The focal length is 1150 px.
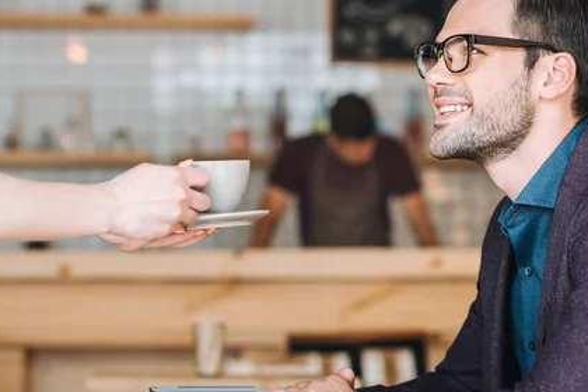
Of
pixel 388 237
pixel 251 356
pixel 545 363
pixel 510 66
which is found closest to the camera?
pixel 545 363

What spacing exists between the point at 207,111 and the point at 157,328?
7.13 feet

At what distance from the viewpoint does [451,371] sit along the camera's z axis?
6.16 ft

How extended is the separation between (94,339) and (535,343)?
7.31ft

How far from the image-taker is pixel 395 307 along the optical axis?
373 cm

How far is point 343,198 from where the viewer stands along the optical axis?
16.6 ft

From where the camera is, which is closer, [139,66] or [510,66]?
[510,66]

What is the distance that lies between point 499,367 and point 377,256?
6.70 ft

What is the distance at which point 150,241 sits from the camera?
1.38 m

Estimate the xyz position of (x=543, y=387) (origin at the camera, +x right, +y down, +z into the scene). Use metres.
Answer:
(0.30, 0.23, 1.37)

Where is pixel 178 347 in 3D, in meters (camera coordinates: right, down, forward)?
(-0.37, 0.48, 3.69)

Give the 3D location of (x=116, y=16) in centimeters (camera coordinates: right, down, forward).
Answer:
(-84, -86, 547)

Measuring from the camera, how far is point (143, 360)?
370 cm

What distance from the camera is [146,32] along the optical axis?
223 inches

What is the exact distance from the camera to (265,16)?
5694 mm

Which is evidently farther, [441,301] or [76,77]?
[76,77]

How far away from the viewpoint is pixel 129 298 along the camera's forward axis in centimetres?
369

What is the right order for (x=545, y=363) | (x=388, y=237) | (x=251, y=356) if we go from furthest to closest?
(x=388, y=237)
(x=251, y=356)
(x=545, y=363)

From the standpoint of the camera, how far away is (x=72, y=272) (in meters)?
3.66

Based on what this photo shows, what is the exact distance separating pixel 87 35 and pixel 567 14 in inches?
166

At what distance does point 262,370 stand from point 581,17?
52.0 inches

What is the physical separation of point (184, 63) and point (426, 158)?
4.19 ft

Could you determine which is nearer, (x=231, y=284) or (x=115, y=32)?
(x=231, y=284)
